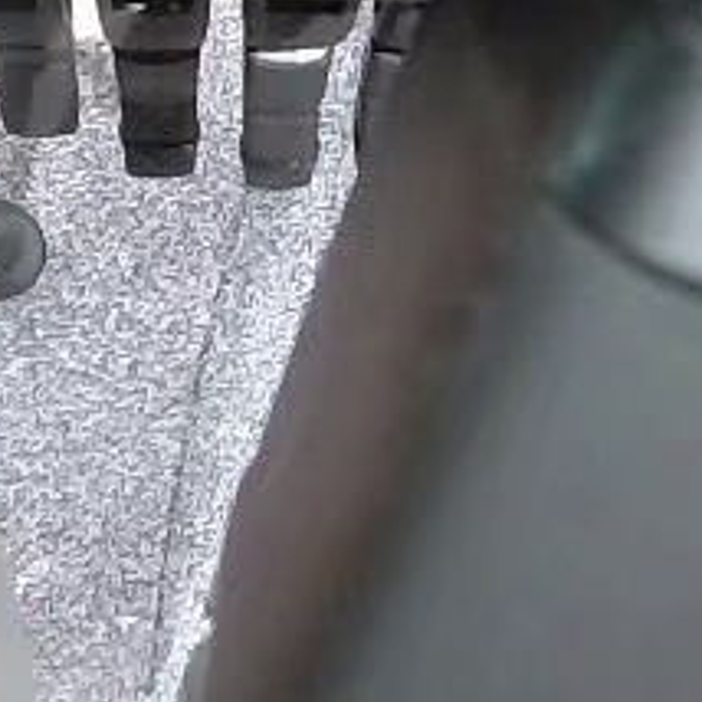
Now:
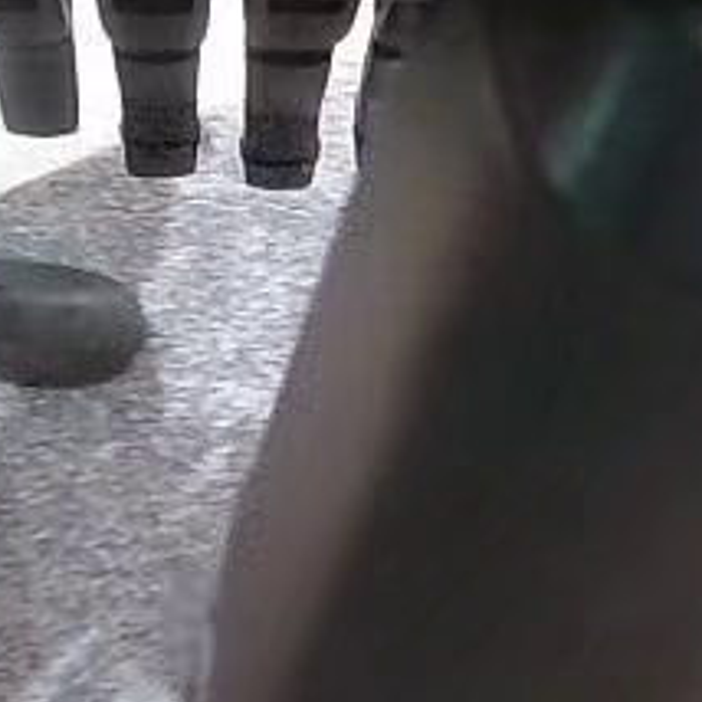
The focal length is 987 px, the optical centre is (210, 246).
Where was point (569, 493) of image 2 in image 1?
on the gripper
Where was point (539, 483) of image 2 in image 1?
on the gripper
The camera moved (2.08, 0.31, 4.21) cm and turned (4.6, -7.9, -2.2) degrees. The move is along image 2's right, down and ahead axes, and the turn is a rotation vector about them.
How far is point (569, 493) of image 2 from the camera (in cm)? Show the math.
In image 1: it moves with the camera, so can't triangulate
Estimated depth ~ 6.3 cm
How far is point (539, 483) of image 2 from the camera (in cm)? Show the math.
In image 1: it moves with the camera, so can't triangulate
Estimated depth ~ 6.4 cm
